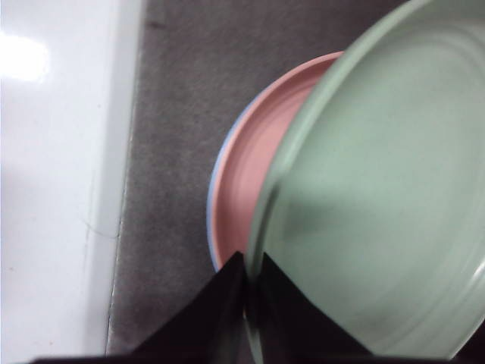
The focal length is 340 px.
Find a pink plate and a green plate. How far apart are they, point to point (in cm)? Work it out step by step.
Pink plate: at (246, 153), depth ≈ 21.5 cm
Green plate: at (369, 215), depth ≈ 15.7 cm
Offset in the image plane ≈ 6.6 cm
Depth offset = 21.5 − 15.7 = 5.8 cm
Distance = √(offset in the image plane² + depth offset²) = √(6.6² + 5.8²) = 8.8 cm
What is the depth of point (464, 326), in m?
0.193
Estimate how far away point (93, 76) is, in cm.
20.0
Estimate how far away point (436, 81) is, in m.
0.146
